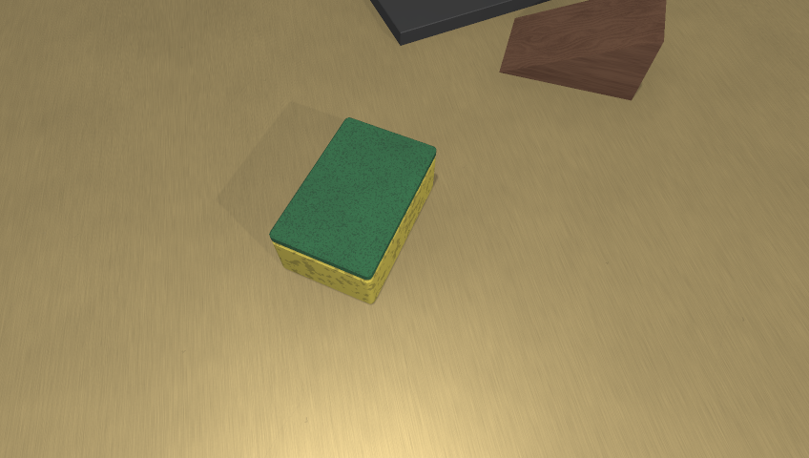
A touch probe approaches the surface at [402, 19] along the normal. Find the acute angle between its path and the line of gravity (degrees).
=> 0 degrees
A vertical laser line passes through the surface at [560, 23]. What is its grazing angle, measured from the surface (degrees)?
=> 62 degrees
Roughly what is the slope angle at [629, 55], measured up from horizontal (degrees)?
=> 90 degrees
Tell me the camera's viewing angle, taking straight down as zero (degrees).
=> 30 degrees
